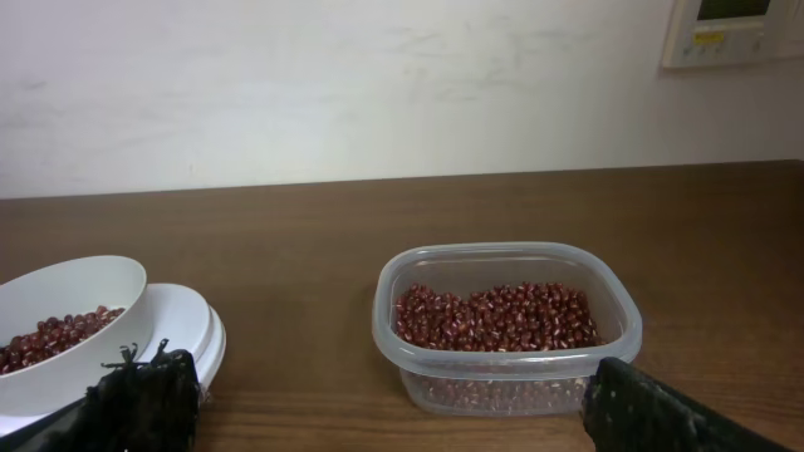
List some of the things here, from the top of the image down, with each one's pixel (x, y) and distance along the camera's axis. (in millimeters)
white wall thermostat: [701, 33], 497 mm
white plate: [181, 315], 321 mm
clear plastic container: [439, 382], 242 mm

